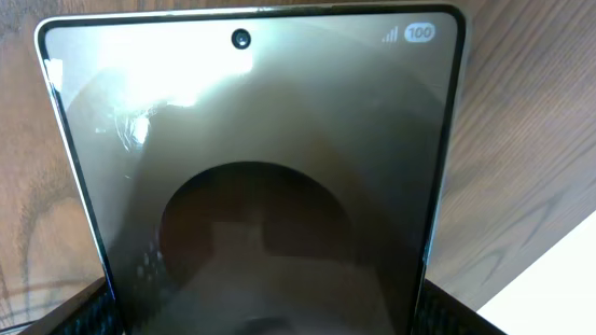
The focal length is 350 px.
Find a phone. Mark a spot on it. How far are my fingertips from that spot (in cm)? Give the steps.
Where the fingertips would meet: pixel (268, 299), depth ≈ 9.5 cm
Phone: pixel (253, 119), depth ≈ 7.0 cm
Ahead = object depth − fingertip depth = 7.0 − 9.5 = -2.5 cm
Right of the fingertips ≈ -0.3 cm
Down from the fingertips ≈ -4.5 cm
Straight-line distance = √(ahead² + right² + down²) = √((-2.5)² + (-0.3)² + (-4.5)²) = 5.2 cm
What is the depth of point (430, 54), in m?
0.064
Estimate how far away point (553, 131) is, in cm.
29.6
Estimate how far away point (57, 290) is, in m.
0.282
